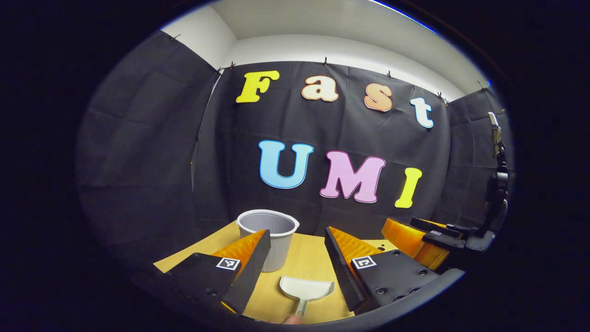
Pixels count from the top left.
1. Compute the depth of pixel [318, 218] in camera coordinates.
Its depth is about 30.5 inches.
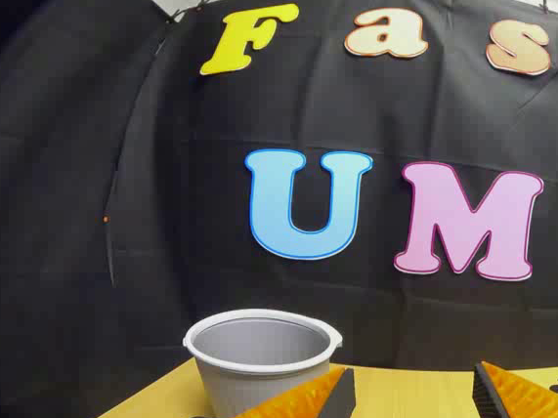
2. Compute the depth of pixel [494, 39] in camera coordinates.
Its depth is about 23.8 inches.
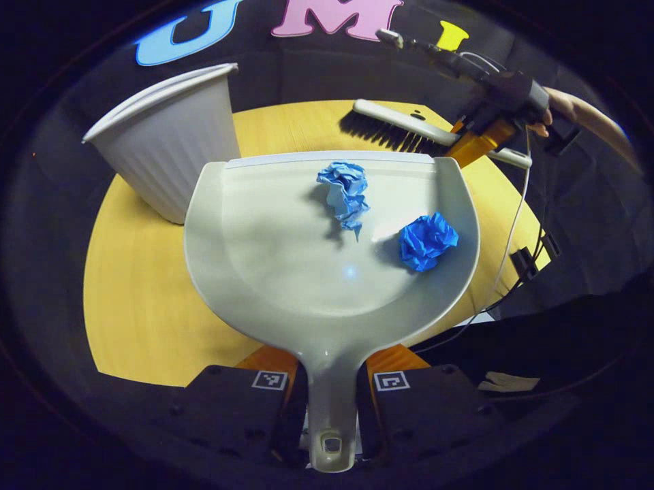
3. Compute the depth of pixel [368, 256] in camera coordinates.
Its depth is about 5.9 inches.
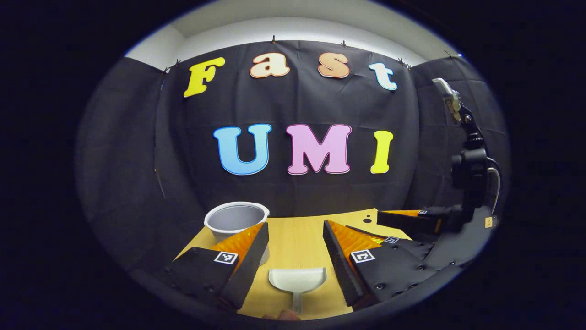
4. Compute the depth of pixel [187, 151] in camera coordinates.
Its depth is about 27.7 inches.
